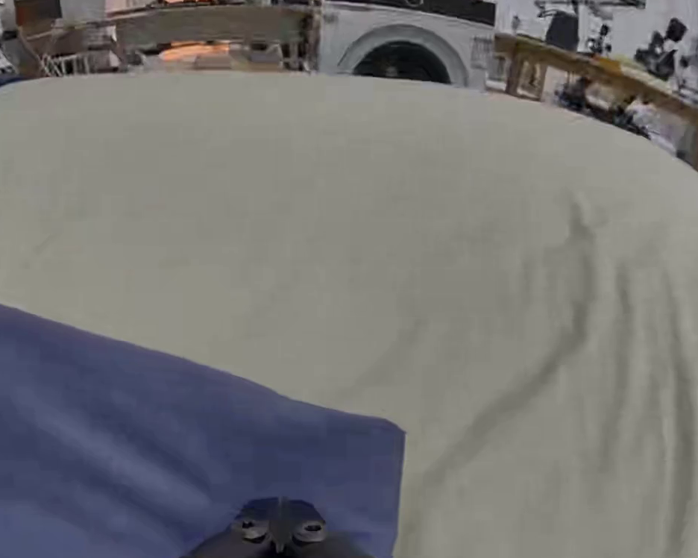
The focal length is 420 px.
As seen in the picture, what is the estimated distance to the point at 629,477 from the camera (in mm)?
138

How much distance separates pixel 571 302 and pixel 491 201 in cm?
12.8

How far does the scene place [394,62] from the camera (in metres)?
1.35

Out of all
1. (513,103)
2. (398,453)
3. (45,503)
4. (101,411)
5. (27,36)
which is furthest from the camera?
(27,36)

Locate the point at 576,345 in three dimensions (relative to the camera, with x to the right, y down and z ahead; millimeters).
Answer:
(119, 31, 201)

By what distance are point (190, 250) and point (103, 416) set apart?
0.13 meters

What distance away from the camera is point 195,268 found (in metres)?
0.21

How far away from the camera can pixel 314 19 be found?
50.96 inches

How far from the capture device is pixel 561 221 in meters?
0.33

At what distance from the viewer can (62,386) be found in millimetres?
117

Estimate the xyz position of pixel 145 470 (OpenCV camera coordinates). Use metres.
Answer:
(-0.059, 0.056, 0.106)

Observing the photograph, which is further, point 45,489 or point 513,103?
point 513,103

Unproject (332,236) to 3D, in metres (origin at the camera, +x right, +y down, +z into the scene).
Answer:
(-0.009, -0.026, 0.255)

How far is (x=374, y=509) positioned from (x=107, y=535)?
0.08 m

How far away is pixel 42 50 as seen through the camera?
322.1cm

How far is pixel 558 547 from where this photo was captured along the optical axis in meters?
0.12

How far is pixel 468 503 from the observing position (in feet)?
0.42

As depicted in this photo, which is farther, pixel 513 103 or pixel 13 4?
pixel 13 4

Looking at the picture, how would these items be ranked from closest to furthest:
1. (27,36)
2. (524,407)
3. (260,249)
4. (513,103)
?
(524,407)
(260,249)
(513,103)
(27,36)

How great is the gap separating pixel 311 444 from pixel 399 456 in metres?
0.03

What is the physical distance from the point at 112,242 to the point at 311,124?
0.30m

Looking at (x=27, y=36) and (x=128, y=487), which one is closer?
(x=128, y=487)

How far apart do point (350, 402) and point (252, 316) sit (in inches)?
2.45
